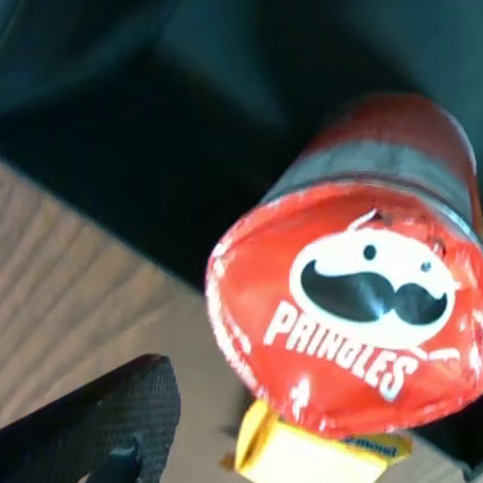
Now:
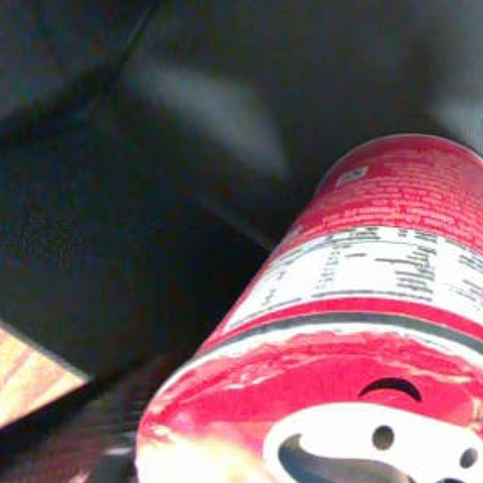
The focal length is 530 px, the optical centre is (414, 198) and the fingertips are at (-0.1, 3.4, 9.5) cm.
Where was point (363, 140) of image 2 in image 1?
[349, 98]
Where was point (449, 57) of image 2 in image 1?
[416, 35]
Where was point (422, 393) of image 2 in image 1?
[392, 224]
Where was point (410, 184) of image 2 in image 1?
[385, 118]
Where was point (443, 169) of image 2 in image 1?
[410, 111]
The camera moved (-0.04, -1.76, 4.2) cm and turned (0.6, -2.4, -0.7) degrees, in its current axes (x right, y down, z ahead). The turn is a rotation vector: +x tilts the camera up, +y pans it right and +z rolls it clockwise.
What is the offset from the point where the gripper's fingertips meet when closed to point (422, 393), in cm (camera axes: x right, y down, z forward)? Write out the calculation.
Match in image 1: (392, 224)
Lens distortion: small
With the camera's turn undone = (392, 224) rotated by (-0.6, 2.4, 0.7) degrees = (414, 229)
Disparity in y = 229 − 393 = -164 px
Pixels from centre = 229 − 198 = 31 px
Depth = (focal length × move down − pixels from centre × move ahead) / disparity = (530 × (-1.76) − 31 × 4.2) / (-164) = (-932.8 − 130.2) / (-164) = -1063 / (-164) = 6.5 cm
Right of the camera = (x − centre x) × depth / focal length = (422 − 414) × 6.5 / 530 = 0.1 cm
Down from the camera = (y − centre y) × depth / focal length = (393 − 198) × 6.5 / 530 = 2.4 cm
From the fingertips = (right, down, depth) − fingertips = (0.1, 2.4, 6.5) − (-0.1, 3.4, 9.5) = (0.2, -1.0, -3.0) cm
Would closing now pinch that exact spot? no
